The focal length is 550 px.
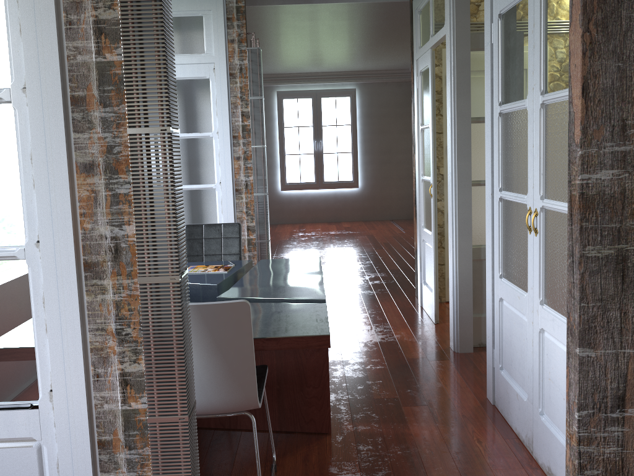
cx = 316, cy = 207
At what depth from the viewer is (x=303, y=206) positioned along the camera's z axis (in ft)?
36.8

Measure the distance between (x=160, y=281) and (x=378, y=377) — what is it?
7.52 feet

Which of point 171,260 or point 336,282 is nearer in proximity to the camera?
point 171,260

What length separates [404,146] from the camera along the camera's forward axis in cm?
1114

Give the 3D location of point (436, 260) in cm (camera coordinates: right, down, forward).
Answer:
(96, 42, 440)

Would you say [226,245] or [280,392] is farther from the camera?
[226,245]

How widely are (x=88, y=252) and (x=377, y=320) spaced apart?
11.2 feet

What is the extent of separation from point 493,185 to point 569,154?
146 centimetres

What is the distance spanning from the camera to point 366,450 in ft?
8.53

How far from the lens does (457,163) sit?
144 inches

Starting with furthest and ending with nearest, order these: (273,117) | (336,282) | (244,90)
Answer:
(273,117)
(336,282)
(244,90)

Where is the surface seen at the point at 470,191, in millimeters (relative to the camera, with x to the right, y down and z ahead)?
(1031, -104, 3689)

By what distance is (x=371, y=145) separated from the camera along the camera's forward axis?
36.5ft

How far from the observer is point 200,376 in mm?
1954

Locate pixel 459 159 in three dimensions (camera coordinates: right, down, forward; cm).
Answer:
(95, -32, 367)

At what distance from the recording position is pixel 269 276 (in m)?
3.42

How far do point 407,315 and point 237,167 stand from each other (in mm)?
1914

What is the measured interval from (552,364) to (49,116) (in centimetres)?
208

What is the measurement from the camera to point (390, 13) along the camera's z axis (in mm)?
6414

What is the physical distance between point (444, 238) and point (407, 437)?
2.55 metres

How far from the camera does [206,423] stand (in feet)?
9.39

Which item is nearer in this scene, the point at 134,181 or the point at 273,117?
the point at 134,181

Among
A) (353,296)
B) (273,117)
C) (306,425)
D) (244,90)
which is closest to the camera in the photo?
(306,425)
